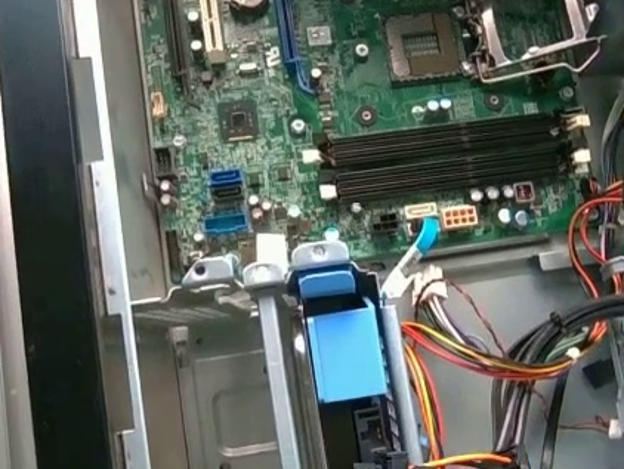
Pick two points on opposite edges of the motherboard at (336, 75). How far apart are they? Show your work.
Physical span: about 25.0 cm
Endpoints: (149, 92), (592, 54)
Span in the image = sqrt((592 - 149)^2 + (92 - 54)^2) = 445 px
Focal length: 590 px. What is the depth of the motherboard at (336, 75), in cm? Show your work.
Depth = focal length * physical span / span in the image = 590 * 25.0 / 445 = 33.1 cm
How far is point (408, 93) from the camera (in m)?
0.34
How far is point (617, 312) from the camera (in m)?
0.27
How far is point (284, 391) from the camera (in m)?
0.18
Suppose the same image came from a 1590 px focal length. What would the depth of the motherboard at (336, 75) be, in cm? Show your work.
Depth = focal length * physical span / span in the image = 1590 * 25.0 / 445 = 89.3 cm
